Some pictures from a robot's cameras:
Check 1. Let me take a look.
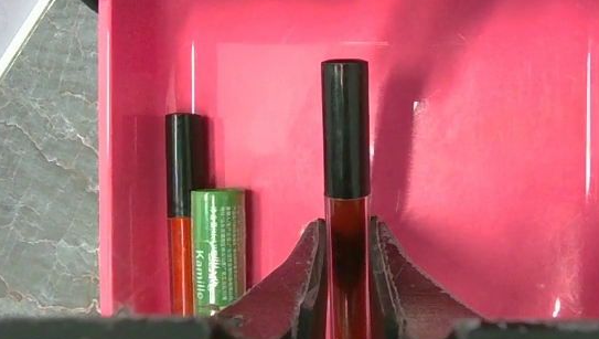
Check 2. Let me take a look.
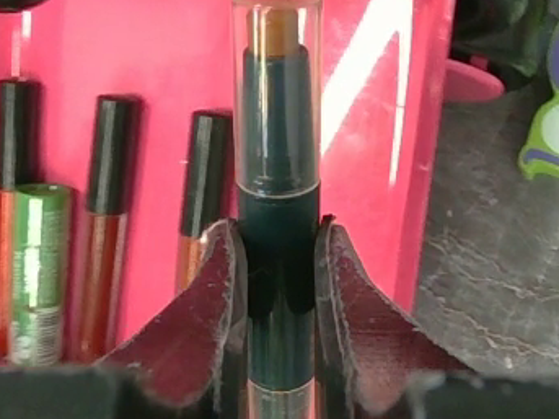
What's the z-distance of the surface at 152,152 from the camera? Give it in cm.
23.0 centimetres
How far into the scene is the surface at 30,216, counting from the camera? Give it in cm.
24.0 centimetres
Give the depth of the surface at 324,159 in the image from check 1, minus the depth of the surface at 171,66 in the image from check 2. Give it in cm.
-8.7 centimetres
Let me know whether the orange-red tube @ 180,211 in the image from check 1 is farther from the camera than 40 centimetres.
no
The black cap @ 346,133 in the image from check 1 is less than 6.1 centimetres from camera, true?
no
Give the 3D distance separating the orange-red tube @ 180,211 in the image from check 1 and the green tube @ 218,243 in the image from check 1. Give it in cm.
2.2 centimetres
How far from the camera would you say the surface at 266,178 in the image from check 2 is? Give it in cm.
12.9 centimetres
